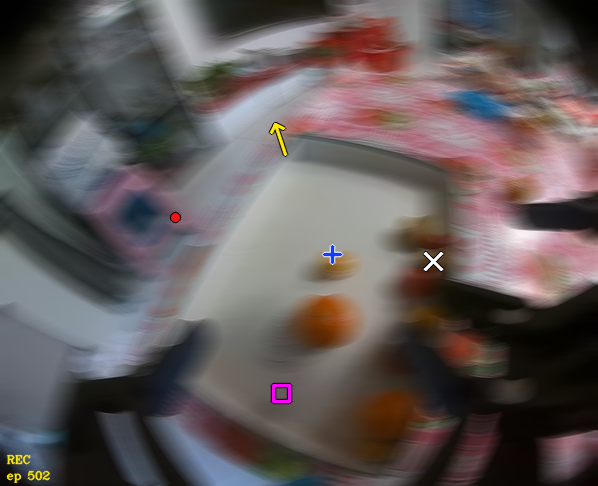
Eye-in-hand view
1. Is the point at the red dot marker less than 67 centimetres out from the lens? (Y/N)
N
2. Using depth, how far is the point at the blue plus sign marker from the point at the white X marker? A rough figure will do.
Straight-line distance, the point at the blue plus sign marker to the point at the white X marker: 9 centimetres.
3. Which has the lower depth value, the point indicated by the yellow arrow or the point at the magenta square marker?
Checking the point indicated by the yellow arrow against the point at the magenta square marker, the one with less depth is the point at the magenta square marker.
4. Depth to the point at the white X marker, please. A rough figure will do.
The point at the white X marker has a depth from the camera of 17 centimetres.
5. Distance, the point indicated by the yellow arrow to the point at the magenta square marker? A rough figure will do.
The estimated distance from the point at the magenta square marker to the point indicated by the yellow arrow is 162 centimetres.
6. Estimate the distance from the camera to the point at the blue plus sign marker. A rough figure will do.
The camera sees the point at the blue plus sign marker at a depth of 19 centimetres.
